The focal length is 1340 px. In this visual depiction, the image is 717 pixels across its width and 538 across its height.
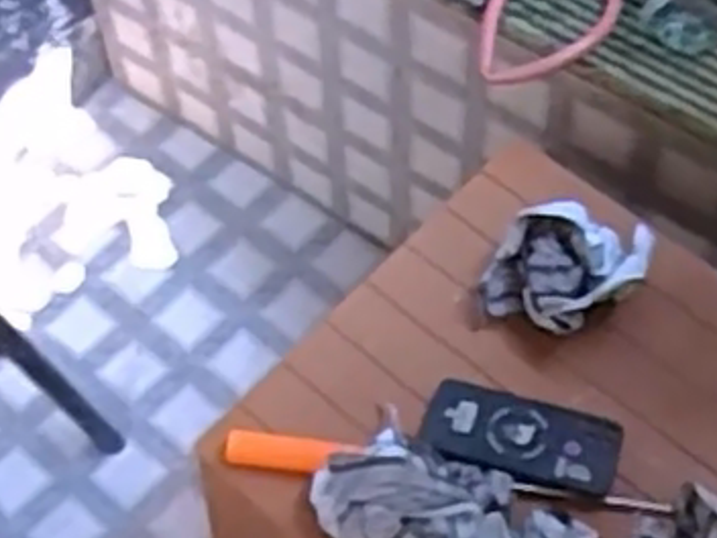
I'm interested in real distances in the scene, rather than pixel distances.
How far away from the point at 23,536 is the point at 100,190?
504mm

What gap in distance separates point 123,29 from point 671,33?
0.833 meters

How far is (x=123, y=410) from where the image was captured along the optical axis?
5.664 feet

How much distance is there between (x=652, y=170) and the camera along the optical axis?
1.379 m

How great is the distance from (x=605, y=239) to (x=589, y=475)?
213mm

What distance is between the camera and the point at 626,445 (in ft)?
3.948

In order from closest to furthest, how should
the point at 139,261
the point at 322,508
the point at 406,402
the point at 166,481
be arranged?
the point at 322,508
the point at 406,402
the point at 166,481
the point at 139,261

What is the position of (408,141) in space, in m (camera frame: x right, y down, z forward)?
(0.059, -0.151, 1.597)

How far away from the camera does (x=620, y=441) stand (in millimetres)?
1180

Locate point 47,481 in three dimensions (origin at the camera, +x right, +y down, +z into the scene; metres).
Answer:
(-0.385, 0.264, 1.669)

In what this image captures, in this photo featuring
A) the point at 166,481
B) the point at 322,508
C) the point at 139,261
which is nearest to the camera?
the point at 322,508

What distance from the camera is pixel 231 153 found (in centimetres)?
192.5

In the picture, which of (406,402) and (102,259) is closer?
(406,402)

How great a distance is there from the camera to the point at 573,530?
1115 mm

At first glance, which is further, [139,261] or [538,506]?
[139,261]

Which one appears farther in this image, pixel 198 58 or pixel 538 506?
pixel 198 58

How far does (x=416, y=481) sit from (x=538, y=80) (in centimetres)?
47.9

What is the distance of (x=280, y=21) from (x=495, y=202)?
1.335 feet

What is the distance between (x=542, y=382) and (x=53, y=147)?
0.963m

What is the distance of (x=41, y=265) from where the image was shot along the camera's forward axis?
6.025 feet

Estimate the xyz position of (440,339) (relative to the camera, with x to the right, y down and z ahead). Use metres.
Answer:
(0.077, 0.066, 1.255)

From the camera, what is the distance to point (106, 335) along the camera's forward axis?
177.2 cm

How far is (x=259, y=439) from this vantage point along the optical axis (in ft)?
3.852
